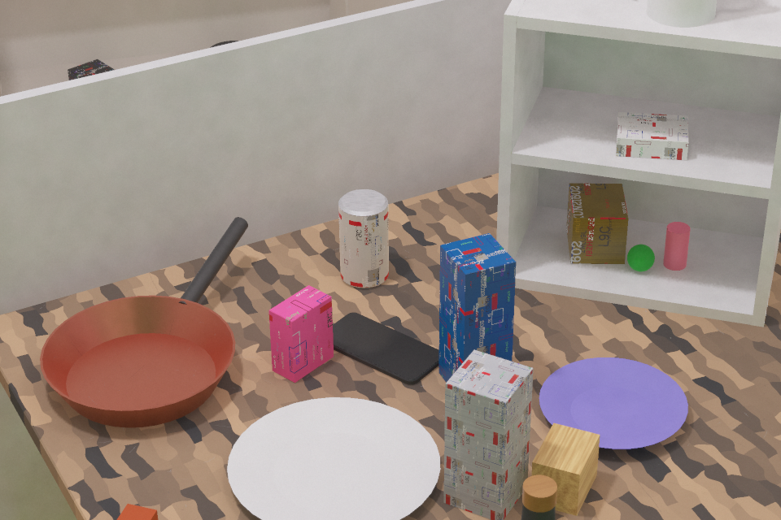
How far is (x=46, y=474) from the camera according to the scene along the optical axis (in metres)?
2.422

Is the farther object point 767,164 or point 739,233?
point 739,233

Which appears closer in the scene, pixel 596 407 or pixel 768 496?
pixel 768 496

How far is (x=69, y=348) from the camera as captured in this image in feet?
6.878

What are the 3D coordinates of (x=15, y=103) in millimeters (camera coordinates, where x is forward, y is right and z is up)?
(2104, -476, 199)

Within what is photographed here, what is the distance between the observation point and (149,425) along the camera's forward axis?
199.3 centimetres

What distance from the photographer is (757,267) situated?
224.6cm

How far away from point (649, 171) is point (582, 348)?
241 millimetres

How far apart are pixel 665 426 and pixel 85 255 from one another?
32.61 inches

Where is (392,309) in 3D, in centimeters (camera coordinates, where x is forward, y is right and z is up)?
(219.8, 0.3, -6.5)

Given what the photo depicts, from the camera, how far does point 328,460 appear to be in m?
1.935

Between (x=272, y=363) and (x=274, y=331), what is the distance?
0.171 feet

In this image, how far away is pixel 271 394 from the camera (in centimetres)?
204.6

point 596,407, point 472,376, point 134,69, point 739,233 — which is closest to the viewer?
point 472,376

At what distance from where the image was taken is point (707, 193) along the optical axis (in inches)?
90.38

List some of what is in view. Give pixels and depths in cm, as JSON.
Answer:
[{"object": "can", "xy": [364, 238], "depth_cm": 219.0}]

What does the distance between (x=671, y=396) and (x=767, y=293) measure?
22.2 centimetres

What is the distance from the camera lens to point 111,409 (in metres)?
1.952
